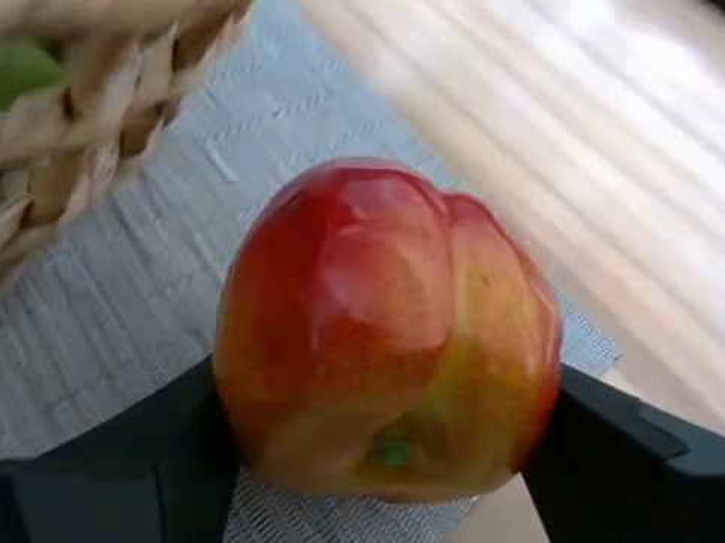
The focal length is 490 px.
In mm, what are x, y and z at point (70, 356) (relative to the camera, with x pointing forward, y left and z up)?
(109, 68, -20)

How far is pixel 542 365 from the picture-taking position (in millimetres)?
77

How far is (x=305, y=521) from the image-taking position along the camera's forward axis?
107mm

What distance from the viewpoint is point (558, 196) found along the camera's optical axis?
0.181 m

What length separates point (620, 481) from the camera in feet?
0.223

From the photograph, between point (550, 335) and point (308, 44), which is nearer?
point (550, 335)

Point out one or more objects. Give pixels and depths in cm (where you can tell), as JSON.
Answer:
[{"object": "basket wall", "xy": [20, 166]}, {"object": "red-orange fruit", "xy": [385, 326], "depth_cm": 6.9}]

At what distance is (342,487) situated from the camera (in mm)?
82

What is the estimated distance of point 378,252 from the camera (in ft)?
0.237

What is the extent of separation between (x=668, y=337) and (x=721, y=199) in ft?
0.271

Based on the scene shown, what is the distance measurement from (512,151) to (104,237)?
0.470 feet

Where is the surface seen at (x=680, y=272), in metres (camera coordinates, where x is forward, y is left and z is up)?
(0.176, -0.111, 0.000)

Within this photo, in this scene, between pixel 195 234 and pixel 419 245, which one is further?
pixel 195 234

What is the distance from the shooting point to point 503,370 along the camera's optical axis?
7.5 cm

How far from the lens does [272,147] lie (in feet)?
0.515

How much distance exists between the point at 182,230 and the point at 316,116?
65mm

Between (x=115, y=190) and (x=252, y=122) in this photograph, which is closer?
(x=115, y=190)

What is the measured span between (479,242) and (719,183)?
0.611ft
